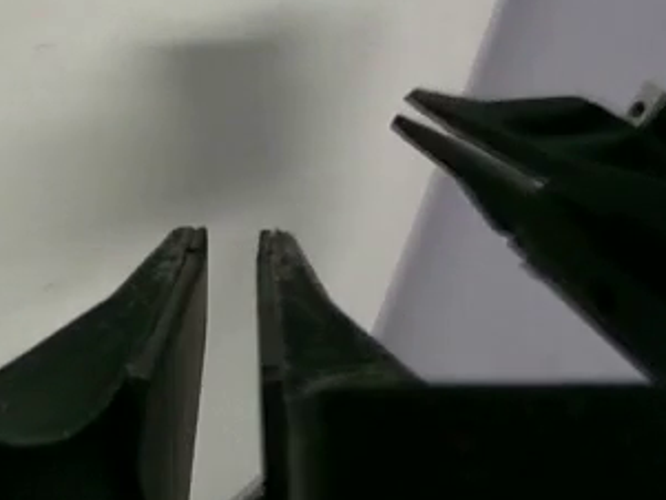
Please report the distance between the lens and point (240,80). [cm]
Roughly 37.3 cm.
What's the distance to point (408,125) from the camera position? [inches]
Roughly 10.7 in.
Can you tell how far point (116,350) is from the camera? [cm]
Roughly 9.1 cm.
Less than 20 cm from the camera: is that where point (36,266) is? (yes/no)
No.
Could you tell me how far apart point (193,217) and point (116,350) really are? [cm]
Roughly 30.3 cm.
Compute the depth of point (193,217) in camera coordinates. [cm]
Roughly 39.1 cm.
